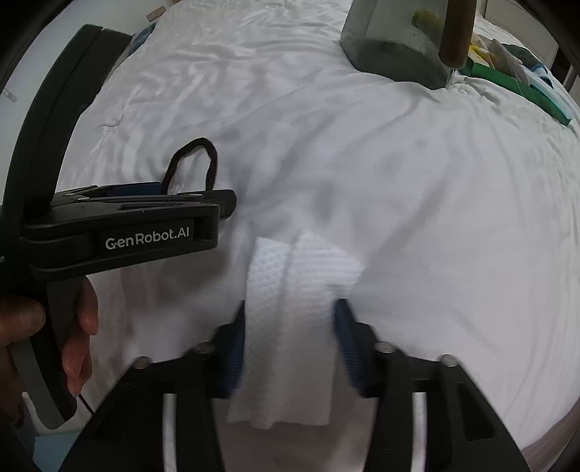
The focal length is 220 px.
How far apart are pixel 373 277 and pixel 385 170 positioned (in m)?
0.068

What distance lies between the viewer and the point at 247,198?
0.146 m

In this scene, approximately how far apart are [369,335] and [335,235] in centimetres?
5.9

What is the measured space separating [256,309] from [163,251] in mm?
58

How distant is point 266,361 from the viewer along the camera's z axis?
0.362 ft

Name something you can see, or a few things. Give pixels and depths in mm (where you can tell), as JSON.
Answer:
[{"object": "folded white textured cloth", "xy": [290, 301], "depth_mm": 118}, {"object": "band", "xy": [212, 159]}]

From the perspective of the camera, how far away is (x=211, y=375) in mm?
70

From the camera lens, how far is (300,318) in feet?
0.381

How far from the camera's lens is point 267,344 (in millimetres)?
113

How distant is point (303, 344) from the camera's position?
0.371ft

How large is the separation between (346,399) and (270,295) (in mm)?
74

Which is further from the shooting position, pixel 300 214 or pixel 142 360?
pixel 300 214

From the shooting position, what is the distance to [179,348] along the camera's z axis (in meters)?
0.124

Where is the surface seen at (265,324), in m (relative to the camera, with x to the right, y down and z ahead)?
(-0.012, 0.043, 0.115)

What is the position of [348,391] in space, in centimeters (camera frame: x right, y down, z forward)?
(3.3, 8.1, 10.2)

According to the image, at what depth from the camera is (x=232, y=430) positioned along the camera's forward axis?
0.104m

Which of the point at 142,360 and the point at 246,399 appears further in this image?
the point at 246,399
